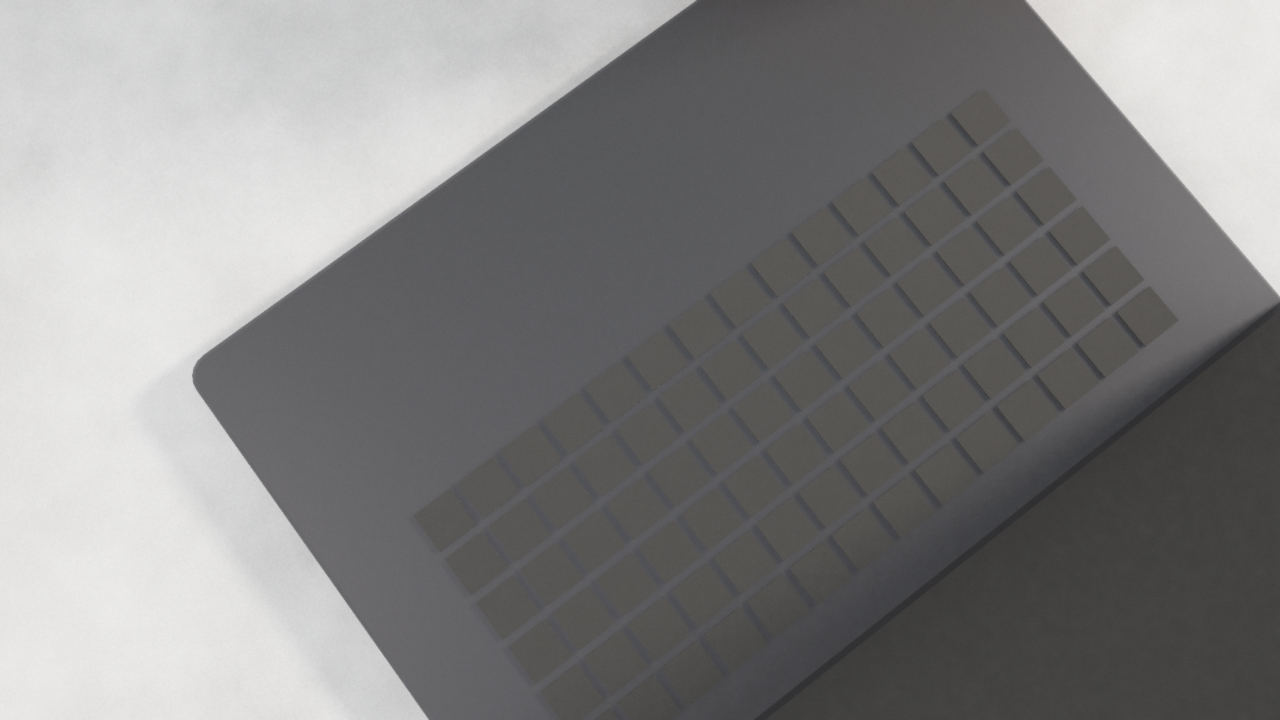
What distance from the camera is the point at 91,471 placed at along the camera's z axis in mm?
410

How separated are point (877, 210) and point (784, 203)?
0.113ft

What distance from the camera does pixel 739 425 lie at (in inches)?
15.74

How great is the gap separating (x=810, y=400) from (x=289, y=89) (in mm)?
233

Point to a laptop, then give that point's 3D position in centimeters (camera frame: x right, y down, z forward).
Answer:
[794,395], at (5.6, 1.3, 40.0)

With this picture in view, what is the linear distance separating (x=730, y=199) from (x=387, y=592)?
188mm

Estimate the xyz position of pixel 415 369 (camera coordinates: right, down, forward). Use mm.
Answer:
(-81, 3, 403)

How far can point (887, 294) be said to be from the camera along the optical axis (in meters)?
0.41

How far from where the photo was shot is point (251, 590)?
15.88 inches

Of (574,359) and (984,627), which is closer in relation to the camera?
(984,627)

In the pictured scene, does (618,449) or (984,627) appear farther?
(618,449)

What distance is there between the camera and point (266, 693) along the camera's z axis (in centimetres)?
39.8

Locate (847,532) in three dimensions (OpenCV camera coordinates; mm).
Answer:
(73, 61, 393)

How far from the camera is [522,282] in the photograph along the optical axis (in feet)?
1.34

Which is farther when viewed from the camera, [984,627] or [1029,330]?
[1029,330]

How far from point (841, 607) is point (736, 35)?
0.21m

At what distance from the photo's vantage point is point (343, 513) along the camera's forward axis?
395 millimetres

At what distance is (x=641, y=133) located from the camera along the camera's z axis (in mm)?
416
